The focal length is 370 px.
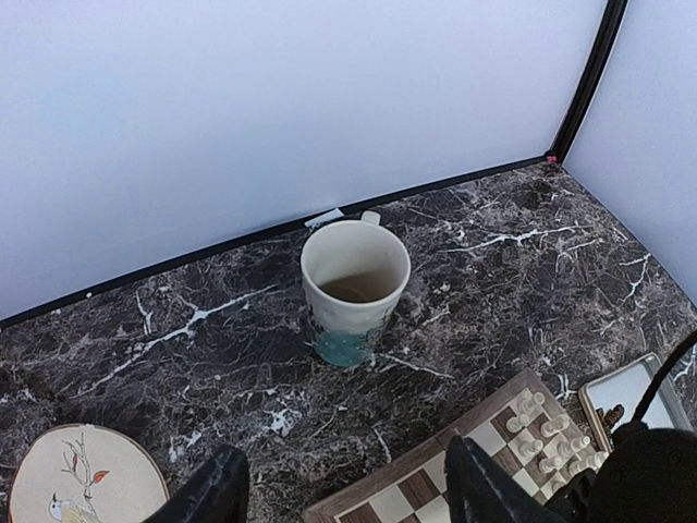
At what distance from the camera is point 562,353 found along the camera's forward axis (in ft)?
1.350

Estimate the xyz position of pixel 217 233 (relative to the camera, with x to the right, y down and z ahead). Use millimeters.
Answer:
(-172, -41, 508)

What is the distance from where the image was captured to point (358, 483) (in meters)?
0.291

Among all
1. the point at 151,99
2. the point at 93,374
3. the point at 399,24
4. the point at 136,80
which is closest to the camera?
the point at 136,80

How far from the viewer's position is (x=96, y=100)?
30.1cm

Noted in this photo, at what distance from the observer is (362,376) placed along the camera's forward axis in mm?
389

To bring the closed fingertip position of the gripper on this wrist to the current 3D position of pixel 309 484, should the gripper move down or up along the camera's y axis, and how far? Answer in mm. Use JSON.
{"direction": "down", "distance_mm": 156}

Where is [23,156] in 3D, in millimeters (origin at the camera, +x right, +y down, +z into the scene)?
(-340, -115, 291)

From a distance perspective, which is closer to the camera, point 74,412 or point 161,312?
point 74,412

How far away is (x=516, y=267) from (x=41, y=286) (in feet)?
2.239

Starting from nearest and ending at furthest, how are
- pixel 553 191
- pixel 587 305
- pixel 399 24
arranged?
pixel 399 24 < pixel 587 305 < pixel 553 191

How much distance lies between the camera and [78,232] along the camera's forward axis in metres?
0.395

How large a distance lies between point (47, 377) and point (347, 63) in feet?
1.748

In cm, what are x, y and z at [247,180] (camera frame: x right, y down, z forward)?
(-11.9, -10.7, 47.0)

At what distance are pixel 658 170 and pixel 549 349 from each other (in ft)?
1.588

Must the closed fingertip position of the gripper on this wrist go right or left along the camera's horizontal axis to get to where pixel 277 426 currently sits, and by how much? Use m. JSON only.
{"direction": "left", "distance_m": 0.065}

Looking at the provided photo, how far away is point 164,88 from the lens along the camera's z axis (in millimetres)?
332

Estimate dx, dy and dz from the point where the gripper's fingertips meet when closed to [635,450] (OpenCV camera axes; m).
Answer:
(0.111, 0.018, 0.007)

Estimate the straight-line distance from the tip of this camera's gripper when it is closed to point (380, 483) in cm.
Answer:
24.7

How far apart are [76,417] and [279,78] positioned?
0.449m

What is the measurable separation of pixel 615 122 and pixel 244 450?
86.6 cm

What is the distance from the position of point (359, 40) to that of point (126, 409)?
49.5cm

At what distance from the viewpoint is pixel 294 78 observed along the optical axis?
1.292 feet

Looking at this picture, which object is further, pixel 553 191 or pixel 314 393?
pixel 553 191

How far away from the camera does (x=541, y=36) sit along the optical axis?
487 mm

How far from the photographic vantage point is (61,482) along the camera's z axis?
0.266 m

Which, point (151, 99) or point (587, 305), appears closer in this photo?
point (151, 99)
